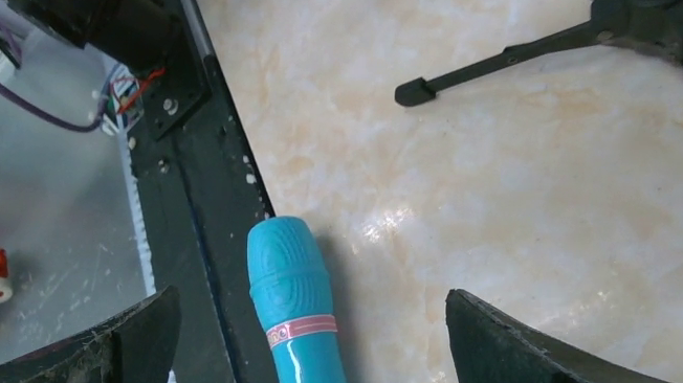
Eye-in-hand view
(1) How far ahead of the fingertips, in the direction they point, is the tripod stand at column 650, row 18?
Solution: 9.7 centimetres
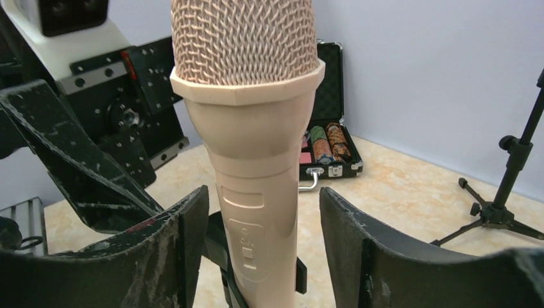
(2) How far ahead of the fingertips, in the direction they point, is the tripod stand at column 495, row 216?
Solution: 11.7 centimetres
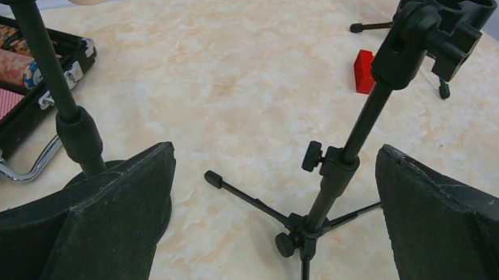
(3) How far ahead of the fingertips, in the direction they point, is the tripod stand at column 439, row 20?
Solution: 4.4 centimetres
